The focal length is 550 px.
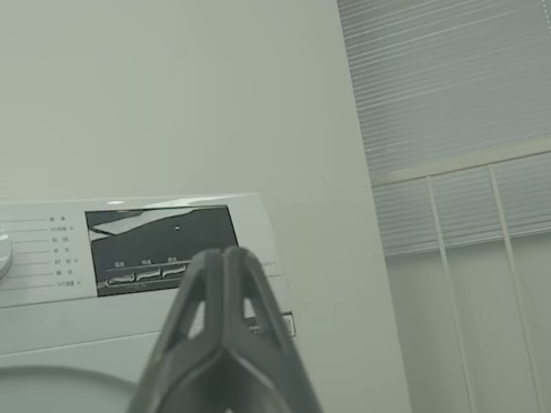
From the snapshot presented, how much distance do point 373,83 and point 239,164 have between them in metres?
1.007

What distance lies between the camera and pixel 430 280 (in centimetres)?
205.6

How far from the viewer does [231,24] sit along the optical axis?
4.405ft

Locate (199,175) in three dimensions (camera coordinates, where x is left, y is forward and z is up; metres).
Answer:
(0.169, 1.203, 0.068)

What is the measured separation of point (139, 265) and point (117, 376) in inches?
4.16

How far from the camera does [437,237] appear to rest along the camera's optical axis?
211.0 cm

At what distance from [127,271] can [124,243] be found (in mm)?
29

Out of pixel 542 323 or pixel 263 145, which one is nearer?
pixel 263 145

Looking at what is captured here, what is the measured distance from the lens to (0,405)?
1.424 ft

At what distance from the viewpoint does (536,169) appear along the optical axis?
190.5 cm

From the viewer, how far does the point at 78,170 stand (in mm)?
1042

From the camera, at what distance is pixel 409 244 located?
2.108 meters

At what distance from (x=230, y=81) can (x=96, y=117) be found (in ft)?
1.128

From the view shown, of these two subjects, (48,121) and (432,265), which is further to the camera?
(432,265)

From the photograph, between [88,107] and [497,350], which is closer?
[88,107]

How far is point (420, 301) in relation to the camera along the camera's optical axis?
205.0cm

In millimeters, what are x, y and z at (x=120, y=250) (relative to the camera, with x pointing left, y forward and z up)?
(149, 515, -42)

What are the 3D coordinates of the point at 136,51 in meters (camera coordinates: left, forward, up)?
(0.306, 1.192, 0.341)

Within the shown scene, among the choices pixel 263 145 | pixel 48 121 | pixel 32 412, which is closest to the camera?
pixel 32 412

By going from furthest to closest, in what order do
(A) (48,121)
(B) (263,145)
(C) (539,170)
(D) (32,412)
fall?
1. (C) (539,170)
2. (B) (263,145)
3. (A) (48,121)
4. (D) (32,412)

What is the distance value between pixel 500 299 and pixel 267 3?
1338 millimetres

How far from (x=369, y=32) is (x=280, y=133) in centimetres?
98.9

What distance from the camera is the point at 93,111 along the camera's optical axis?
1.110 metres
